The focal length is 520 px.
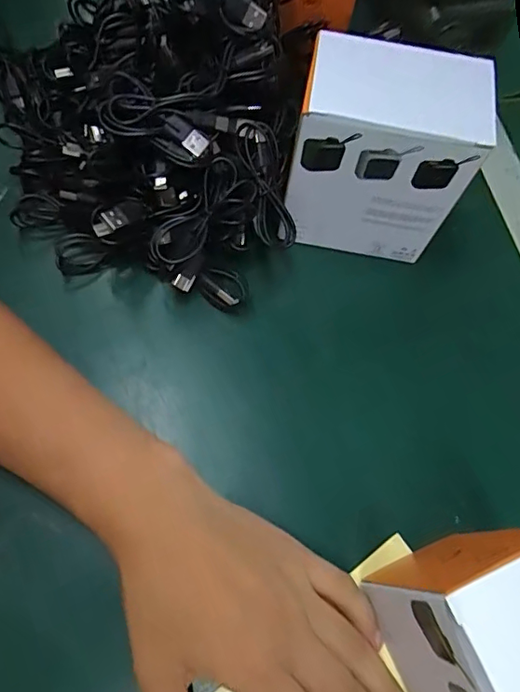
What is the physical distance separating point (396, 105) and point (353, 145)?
0.028 meters

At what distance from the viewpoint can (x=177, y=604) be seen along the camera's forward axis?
241 mm

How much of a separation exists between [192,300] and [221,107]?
0.122 meters

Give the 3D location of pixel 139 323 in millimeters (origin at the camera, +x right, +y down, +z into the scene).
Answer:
(-79, -15, 342)

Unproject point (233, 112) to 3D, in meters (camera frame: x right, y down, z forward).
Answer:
(-0.017, -0.149, 0.332)

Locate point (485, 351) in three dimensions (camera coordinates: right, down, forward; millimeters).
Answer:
(151, 4, 353)

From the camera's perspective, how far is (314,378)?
0.341 m

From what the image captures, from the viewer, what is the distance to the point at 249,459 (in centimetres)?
32.3

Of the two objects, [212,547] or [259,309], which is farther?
[259,309]

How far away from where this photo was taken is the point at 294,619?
0.246m

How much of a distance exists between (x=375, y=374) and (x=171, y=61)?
23.4 centimetres

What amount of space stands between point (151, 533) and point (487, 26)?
17.10 inches

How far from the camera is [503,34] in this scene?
16.28 inches

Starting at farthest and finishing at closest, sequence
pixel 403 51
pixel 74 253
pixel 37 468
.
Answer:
1. pixel 74 253
2. pixel 403 51
3. pixel 37 468

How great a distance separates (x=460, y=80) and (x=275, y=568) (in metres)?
0.270

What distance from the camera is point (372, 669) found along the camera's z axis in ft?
0.843

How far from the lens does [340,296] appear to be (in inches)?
13.86

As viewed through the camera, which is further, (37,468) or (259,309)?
(259,309)

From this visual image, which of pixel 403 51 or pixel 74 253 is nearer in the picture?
pixel 403 51

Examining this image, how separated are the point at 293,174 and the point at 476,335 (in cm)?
16.6

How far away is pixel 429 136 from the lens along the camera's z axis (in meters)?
0.264

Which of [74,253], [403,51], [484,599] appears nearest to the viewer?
[484,599]

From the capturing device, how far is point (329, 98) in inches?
10.42
